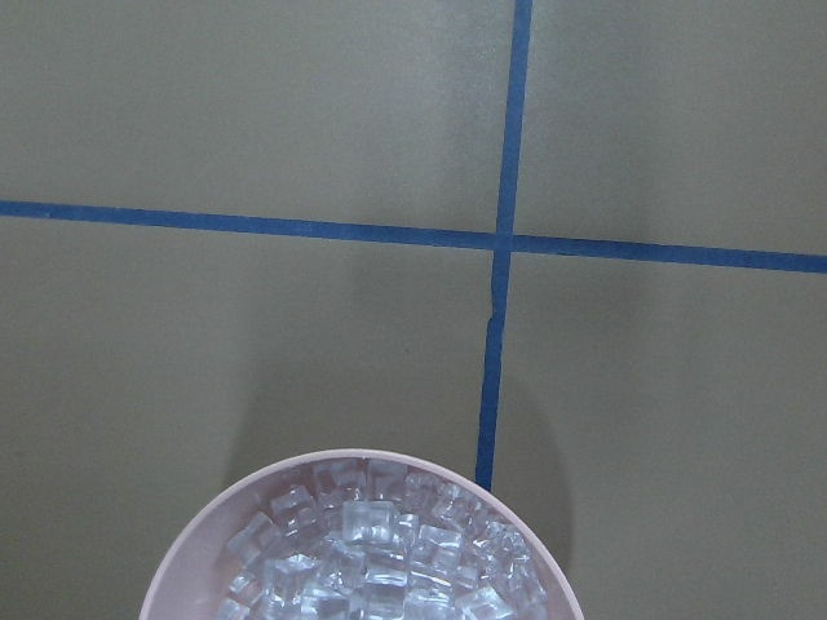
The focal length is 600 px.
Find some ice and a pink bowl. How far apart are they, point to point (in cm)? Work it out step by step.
Ice: pixel (368, 522), depth ≈ 28.4 cm
Pink bowl: pixel (190, 580), depth ≈ 28.6 cm
Gap across the image ≈ 9.0 cm
Depth gap = 28.6 − 28.4 = 0.2 cm
Straight-line distance = √(gap across the image² + depth gap²) = √(9.0² + 0.2²) = 9.0 cm
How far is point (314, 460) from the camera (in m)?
0.258
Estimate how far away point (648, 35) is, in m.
0.352
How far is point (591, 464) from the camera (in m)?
0.343
